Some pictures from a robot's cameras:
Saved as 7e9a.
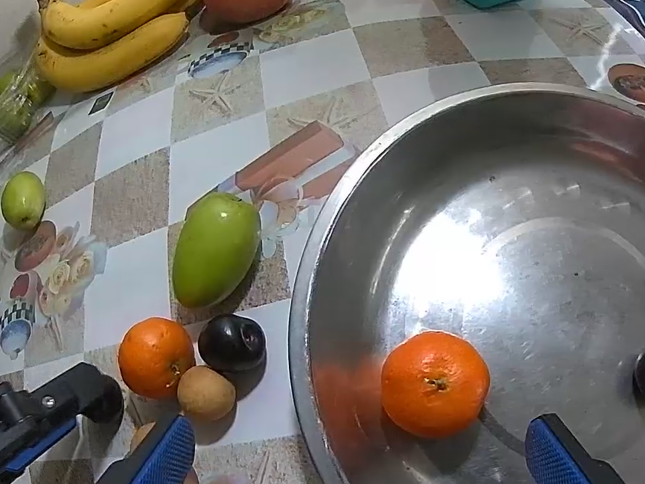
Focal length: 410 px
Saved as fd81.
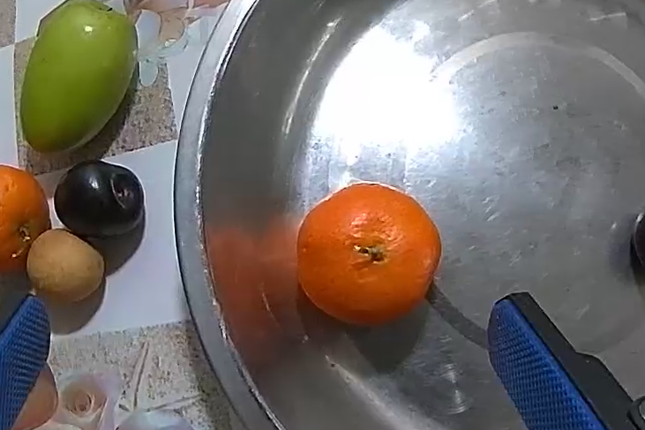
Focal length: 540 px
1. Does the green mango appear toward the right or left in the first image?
left
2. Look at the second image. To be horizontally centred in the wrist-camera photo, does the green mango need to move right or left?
right
